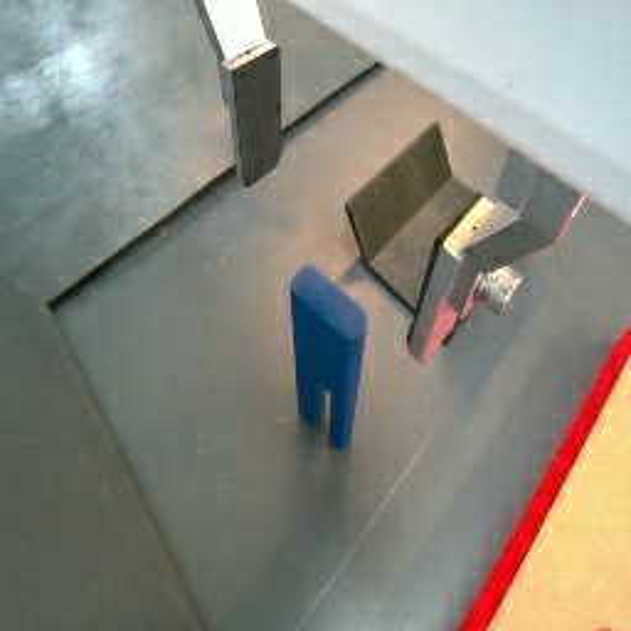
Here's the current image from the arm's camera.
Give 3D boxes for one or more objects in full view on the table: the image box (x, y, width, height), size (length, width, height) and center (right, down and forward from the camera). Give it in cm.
1. blue plastic block: [291, 266, 76, 183]; [4.0, 1.6, 10.1]; [0.6, 2.7, 21.7] cm

